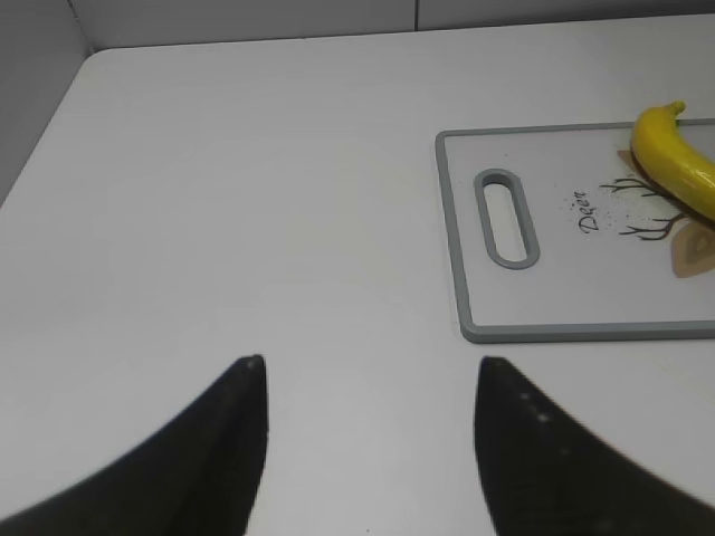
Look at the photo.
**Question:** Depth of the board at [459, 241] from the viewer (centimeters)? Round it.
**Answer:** I'd estimate 44 cm.

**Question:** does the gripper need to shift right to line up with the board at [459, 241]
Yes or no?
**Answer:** yes

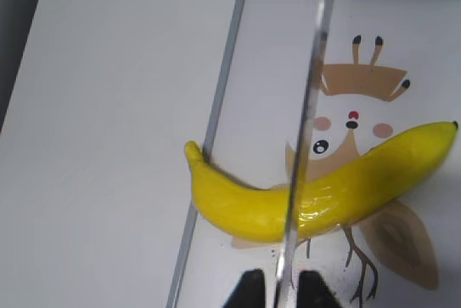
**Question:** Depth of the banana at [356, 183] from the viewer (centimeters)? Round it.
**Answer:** I'd estimate 25 cm.

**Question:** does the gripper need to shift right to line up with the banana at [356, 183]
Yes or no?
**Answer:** yes

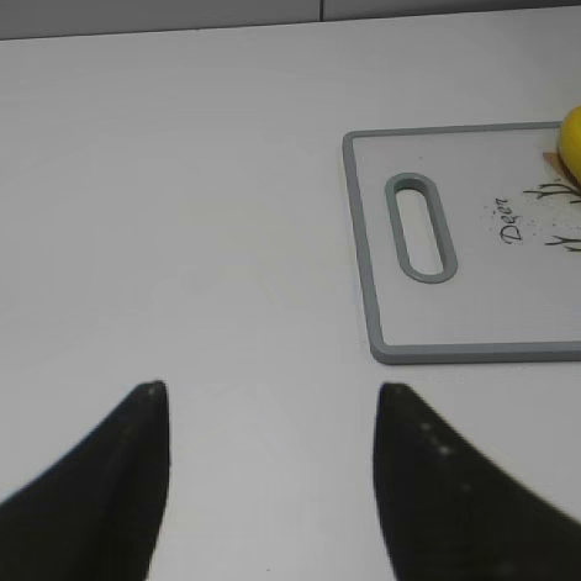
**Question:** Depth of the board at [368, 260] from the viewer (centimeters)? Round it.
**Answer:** I'd estimate 43 cm.

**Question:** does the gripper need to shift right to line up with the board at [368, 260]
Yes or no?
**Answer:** yes

